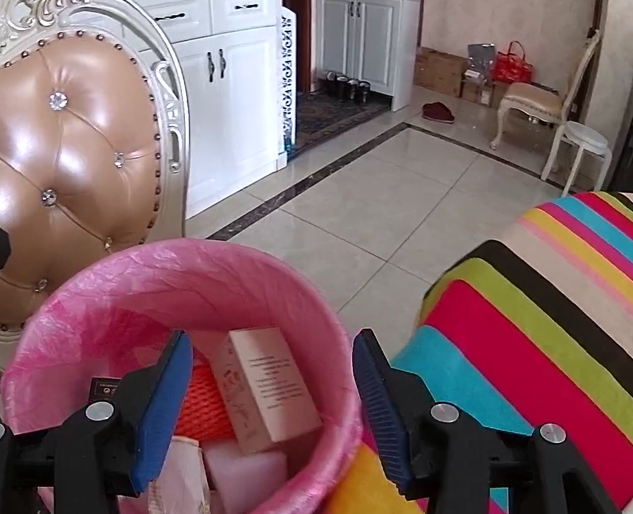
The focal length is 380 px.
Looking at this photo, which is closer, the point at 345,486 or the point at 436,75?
the point at 345,486

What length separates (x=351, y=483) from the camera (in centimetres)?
20.4

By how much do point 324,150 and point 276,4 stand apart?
98.4cm

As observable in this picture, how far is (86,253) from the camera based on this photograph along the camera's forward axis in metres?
0.47

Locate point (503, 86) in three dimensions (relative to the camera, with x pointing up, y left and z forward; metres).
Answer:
(1.615, -1.860, 3.108)

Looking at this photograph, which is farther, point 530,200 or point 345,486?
point 530,200

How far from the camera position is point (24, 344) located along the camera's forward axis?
0.20 m

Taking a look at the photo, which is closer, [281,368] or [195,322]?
[281,368]

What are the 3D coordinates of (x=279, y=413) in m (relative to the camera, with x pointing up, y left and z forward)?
(-0.117, 0.026, 0.267)

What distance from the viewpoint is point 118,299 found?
0.946ft

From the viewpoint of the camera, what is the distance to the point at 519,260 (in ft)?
1.22

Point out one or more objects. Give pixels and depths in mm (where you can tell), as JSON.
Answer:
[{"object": "tan carton", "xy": [270, 394], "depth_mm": 274}, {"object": "pink bag", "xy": [178, 259], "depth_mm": 298}, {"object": "striped tablecloth", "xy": [608, 333]}, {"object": "crumpled white paper bag", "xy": [178, 492], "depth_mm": 231}, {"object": "black box", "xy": [107, 388]}]

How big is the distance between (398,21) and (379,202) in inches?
65.15

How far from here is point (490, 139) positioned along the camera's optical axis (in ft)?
8.67

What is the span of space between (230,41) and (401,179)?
1168 mm

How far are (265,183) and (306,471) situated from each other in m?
1.84

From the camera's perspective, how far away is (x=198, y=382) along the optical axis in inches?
12.16

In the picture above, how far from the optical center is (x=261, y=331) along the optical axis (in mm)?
311
